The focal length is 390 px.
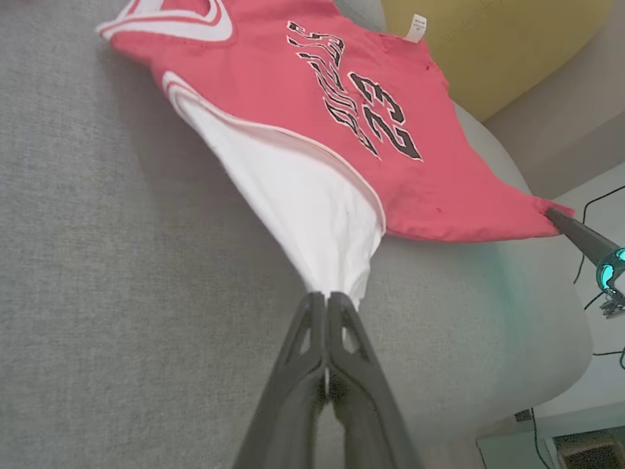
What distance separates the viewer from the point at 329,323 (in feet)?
0.30

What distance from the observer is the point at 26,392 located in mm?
138

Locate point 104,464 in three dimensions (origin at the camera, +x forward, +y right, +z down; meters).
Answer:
(0.149, -0.082, 0.091)

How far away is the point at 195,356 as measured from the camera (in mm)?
179

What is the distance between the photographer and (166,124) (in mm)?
207

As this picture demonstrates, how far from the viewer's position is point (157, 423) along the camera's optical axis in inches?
6.42

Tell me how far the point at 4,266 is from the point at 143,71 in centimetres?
12.3

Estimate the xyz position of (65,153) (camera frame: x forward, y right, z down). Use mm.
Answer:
(169, -108, -35)

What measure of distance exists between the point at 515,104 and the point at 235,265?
93.8 cm

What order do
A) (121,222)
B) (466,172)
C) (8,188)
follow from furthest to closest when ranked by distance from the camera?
(466,172)
(121,222)
(8,188)

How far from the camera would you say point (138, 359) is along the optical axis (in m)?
0.16

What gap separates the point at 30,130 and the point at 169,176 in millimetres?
60

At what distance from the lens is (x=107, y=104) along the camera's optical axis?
190 millimetres

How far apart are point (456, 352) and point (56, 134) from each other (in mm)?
311

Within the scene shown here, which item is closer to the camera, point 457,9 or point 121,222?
point 121,222

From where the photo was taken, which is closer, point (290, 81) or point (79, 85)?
point (79, 85)

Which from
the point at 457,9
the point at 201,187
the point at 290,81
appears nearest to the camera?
the point at 201,187

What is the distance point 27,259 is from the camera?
0.487ft

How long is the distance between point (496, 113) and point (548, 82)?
126 mm

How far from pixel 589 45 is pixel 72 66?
1004mm

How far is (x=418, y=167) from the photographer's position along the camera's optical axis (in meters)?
0.36

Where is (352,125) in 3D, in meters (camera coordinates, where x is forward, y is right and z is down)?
(0.312, 0.032, -0.087)

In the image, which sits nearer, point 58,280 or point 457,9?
point 58,280
